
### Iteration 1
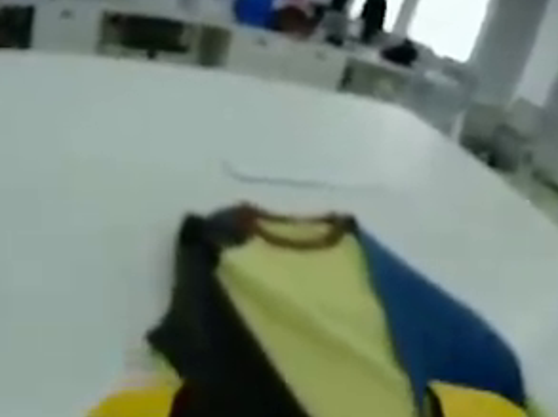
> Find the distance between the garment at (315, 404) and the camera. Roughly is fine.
26 cm

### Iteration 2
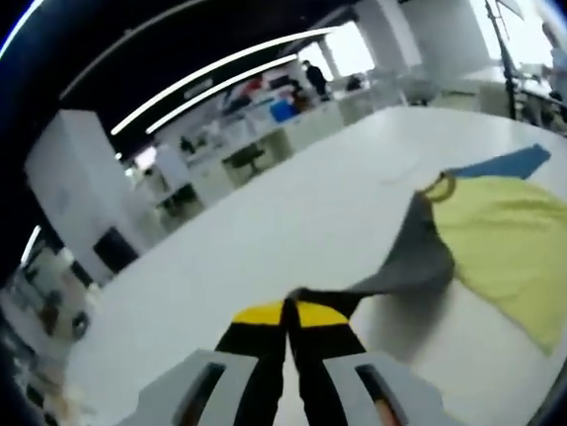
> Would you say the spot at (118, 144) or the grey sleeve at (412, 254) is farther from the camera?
the spot at (118, 144)
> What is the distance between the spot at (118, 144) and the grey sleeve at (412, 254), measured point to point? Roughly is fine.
693 cm
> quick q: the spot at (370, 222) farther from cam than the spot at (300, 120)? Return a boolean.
false

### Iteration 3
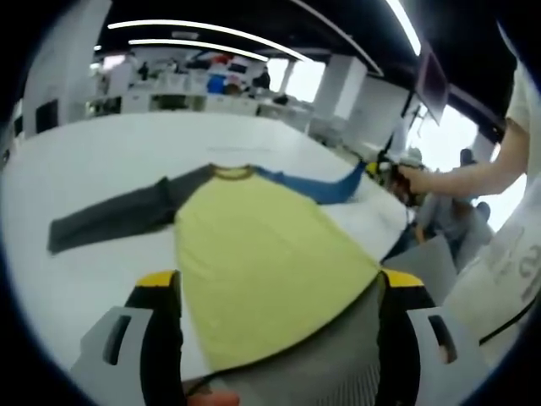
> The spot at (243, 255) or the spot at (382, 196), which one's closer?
the spot at (243, 255)
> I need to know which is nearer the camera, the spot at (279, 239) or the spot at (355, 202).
the spot at (279, 239)

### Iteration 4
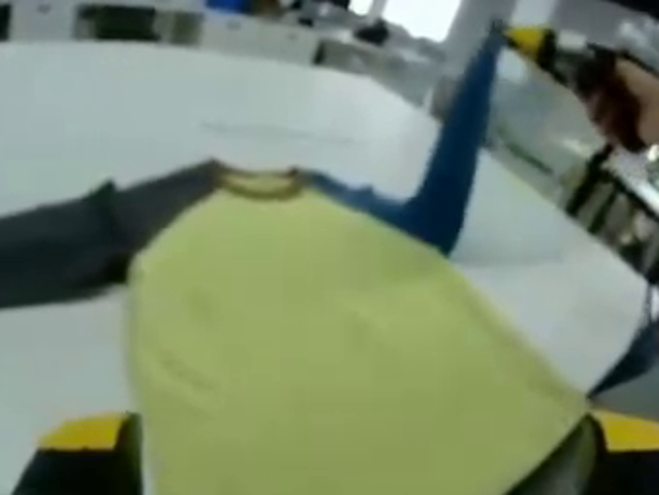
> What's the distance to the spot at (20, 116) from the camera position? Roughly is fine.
45 cm
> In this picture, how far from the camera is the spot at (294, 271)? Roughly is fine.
37 cm
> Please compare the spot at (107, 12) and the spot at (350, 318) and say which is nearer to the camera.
the spot at (350, 318)

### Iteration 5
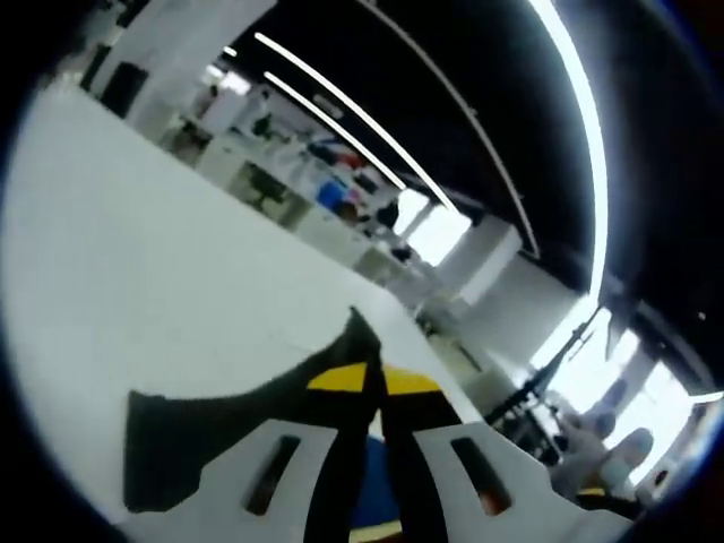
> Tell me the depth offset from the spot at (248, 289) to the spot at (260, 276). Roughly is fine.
7 cm
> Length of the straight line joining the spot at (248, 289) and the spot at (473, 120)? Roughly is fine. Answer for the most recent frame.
289 cm
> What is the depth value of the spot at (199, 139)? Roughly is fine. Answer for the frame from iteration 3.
62 cm

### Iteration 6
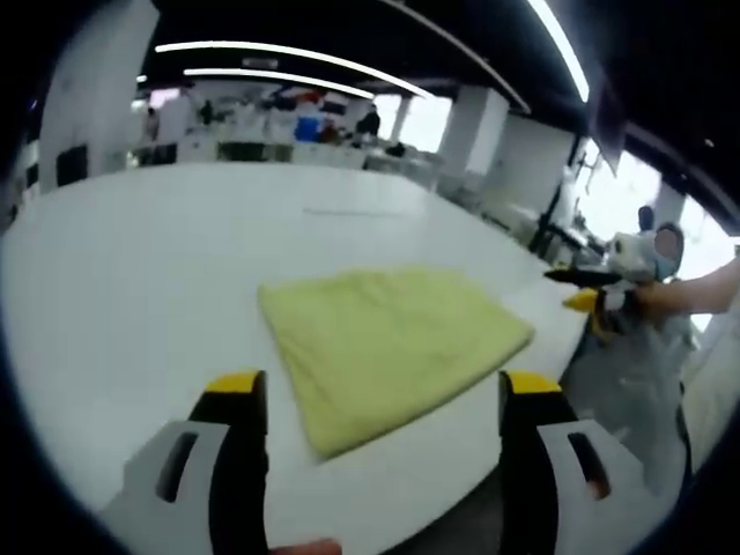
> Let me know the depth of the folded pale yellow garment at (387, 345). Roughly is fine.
27 cm
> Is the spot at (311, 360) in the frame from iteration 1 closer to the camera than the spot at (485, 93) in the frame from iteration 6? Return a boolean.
true
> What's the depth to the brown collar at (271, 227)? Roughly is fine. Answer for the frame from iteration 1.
45 cm
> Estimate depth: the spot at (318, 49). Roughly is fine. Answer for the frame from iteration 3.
386 cm
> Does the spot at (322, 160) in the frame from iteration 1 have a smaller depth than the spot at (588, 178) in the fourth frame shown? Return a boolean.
true
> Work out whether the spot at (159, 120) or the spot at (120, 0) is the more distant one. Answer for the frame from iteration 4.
the spot at (120, 0)
